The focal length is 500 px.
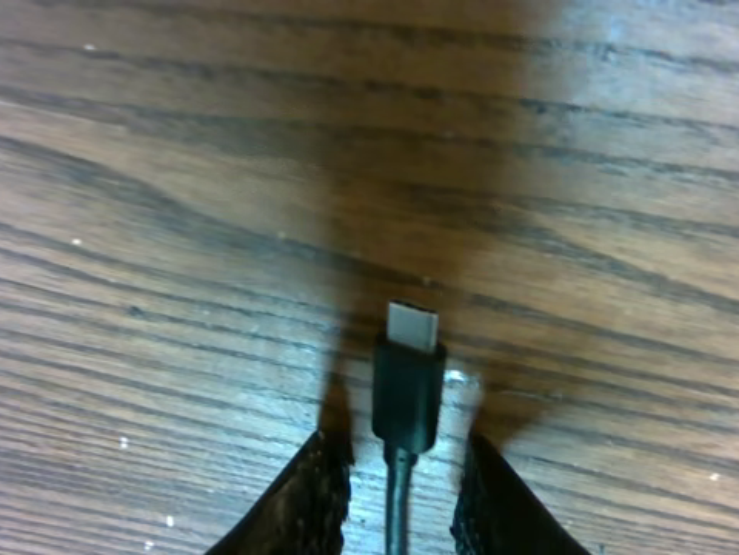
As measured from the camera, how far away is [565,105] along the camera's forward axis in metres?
0.067

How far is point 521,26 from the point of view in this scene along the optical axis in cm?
6.4

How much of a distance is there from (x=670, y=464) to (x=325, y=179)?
3.24 inches

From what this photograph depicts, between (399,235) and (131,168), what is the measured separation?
4.2cm

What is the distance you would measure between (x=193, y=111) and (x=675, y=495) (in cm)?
11.0

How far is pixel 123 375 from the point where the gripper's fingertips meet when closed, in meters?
0.056

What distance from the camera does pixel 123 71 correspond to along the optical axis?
0.073 meters

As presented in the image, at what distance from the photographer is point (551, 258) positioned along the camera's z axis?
7.6 cm

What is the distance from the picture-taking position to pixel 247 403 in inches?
3.77

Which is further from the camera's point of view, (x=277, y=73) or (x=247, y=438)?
(x=247, y=438)

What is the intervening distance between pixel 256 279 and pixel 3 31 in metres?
0.049

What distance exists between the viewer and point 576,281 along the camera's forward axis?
7.7 cm

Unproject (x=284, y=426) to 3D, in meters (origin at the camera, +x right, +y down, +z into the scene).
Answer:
(-0.016, 0.028, 0.097)

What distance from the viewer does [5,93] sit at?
7.7 centimetres

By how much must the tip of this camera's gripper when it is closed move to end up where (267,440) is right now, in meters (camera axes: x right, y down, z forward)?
(-0.027, -0.003, 0.005)

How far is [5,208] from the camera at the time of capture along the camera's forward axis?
85mm

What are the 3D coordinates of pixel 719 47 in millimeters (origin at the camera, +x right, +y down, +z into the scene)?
(46, -30, 61)

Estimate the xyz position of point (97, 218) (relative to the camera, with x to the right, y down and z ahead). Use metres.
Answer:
(-0.043, -0.010, 0.083)

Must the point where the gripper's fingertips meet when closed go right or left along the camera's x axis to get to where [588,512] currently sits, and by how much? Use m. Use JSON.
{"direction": "right", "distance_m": 0.037}

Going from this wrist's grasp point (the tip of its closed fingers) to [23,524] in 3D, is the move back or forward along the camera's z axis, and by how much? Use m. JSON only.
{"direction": "forward", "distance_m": 0.024}

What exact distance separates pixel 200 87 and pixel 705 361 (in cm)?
9.1

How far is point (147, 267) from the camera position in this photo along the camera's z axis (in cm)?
8.6

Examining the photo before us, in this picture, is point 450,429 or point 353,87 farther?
point 450,429

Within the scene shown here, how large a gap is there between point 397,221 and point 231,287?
0.100 ft
